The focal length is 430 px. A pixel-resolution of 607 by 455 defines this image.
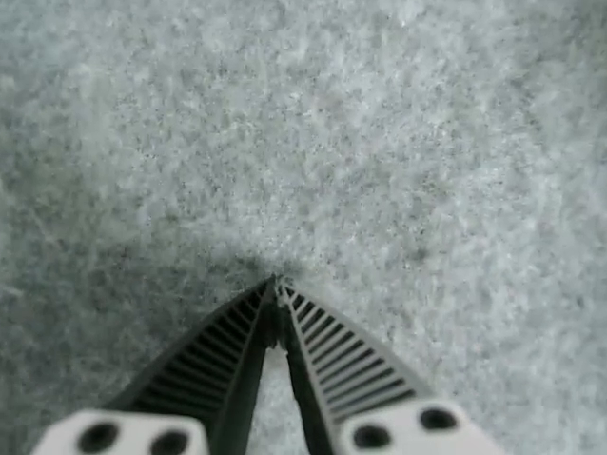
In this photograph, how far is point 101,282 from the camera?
13.3cm

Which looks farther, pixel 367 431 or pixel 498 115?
pixel 498 115

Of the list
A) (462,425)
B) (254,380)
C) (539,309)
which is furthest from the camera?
(539,309)

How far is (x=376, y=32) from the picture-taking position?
0.139 meters

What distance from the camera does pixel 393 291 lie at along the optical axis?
5.20 inches

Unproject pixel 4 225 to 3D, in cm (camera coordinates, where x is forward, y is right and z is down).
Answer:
(13.5, -9.4, -0.1)

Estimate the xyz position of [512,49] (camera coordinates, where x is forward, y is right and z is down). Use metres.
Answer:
(0.138, 0.067, -0.057)

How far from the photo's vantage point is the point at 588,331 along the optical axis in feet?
0.428

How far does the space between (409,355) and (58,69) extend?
143mm

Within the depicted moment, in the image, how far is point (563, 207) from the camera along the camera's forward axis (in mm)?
134

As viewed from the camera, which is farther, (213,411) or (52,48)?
(52,48)

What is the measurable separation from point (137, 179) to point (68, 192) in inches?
0.86

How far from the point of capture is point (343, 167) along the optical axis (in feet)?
0.444

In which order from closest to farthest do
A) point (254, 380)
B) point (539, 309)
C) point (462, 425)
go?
point (462, 425) < point (254, 380) < point (539, 309)

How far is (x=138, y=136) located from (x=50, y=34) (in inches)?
1.79

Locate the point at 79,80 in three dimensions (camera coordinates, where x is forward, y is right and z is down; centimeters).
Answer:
(13.8, -7.2, -4.7)

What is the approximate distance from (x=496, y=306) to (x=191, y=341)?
0.297 ft

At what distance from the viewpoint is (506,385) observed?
0.130 metres

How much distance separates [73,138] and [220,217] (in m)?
0.053

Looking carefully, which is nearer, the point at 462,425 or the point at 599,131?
the point at 462,425

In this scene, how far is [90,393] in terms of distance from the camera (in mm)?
131

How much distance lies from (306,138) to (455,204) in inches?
2.00

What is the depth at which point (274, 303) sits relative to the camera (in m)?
0.121
